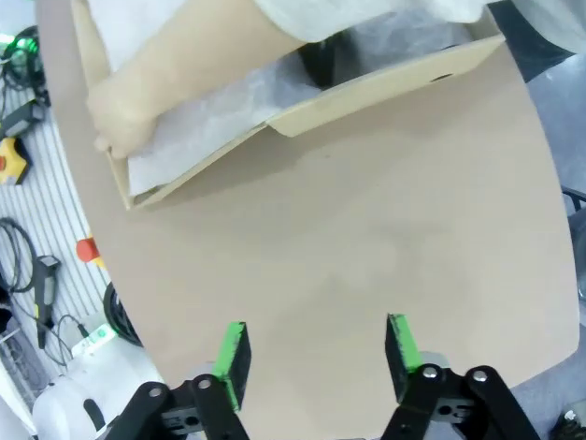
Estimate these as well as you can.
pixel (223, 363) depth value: 11 centimetres
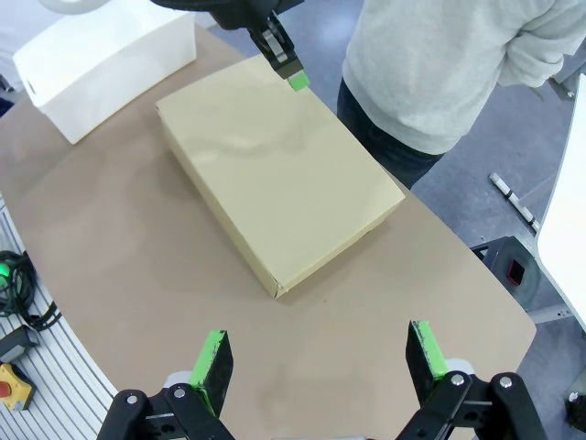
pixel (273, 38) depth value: 28 centimetres
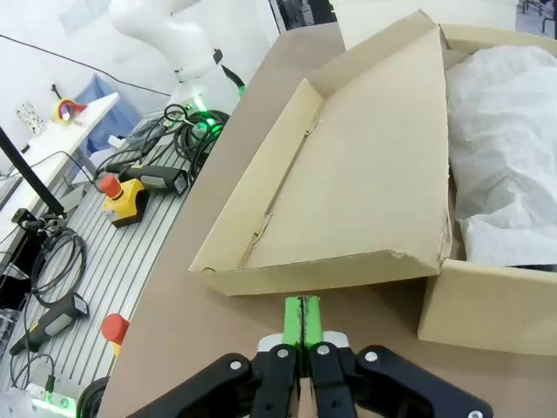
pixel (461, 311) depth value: 16 centimetres
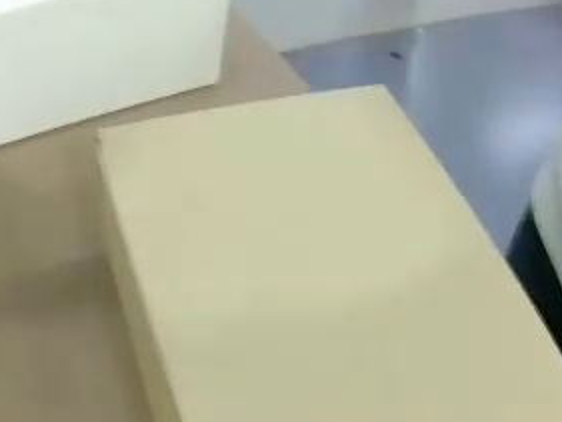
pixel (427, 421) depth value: 35 centimetres
